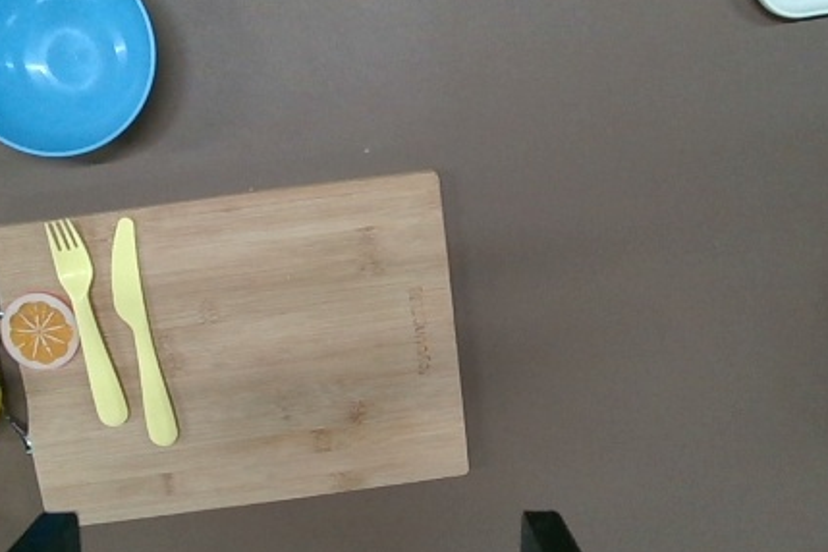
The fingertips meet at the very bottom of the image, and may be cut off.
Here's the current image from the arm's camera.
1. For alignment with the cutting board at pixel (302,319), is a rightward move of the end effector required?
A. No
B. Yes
A. No
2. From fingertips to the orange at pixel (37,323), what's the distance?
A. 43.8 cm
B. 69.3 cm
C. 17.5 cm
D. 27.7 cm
A. 43.8 cm
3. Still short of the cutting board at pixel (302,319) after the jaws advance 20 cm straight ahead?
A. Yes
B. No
A. Yes
